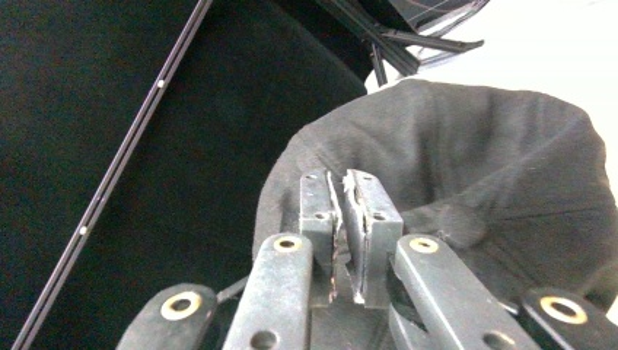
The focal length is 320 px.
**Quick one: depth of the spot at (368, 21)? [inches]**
56.6

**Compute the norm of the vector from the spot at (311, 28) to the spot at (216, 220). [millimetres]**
942

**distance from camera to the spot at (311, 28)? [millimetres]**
1431

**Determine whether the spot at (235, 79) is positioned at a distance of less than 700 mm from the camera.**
no

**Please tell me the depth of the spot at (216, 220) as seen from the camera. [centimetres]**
124.6

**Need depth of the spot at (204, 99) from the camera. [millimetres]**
1184

